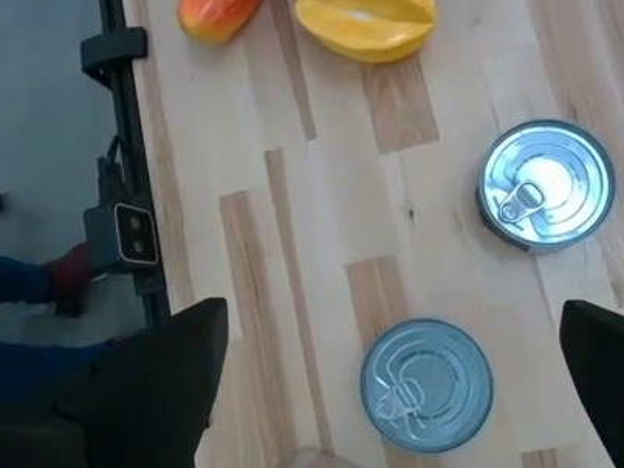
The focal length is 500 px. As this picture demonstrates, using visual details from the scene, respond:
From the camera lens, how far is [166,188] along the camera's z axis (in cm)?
41.3

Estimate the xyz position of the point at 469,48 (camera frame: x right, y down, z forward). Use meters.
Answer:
(0.120, -0.140, 0.371)

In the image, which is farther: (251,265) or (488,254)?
(251,265)

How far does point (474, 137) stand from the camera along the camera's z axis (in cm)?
36.2

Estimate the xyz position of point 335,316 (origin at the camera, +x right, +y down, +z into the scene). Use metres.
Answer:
(0.018, 0.061, 0.368)

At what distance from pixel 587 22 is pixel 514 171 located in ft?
0.45

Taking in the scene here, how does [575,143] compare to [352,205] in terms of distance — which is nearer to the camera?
[575,143]

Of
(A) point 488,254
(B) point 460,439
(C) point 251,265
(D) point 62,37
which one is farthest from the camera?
(D) point 62,37

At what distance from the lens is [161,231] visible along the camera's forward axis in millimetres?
409

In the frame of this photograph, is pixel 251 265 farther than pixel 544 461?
Yes

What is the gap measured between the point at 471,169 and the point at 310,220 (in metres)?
0.12

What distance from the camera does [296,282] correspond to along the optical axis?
1.241 feet

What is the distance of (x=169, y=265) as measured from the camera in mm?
403

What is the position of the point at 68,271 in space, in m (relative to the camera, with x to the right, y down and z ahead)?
(-0.605, 0.095, 1.300)

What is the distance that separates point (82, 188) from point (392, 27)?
124.0 cm

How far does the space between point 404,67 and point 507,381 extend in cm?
24.2

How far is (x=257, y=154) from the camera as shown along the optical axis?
15.71 inches

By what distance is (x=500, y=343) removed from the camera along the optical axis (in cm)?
33.9

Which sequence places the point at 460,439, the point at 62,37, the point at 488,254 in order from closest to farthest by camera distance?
the point at 460,439
the point at 488,254
the point at 62,37

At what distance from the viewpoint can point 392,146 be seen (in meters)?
0.38

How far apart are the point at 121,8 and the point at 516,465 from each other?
479mm

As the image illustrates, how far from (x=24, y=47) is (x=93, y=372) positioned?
172.9 cm

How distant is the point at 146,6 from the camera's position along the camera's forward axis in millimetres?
441
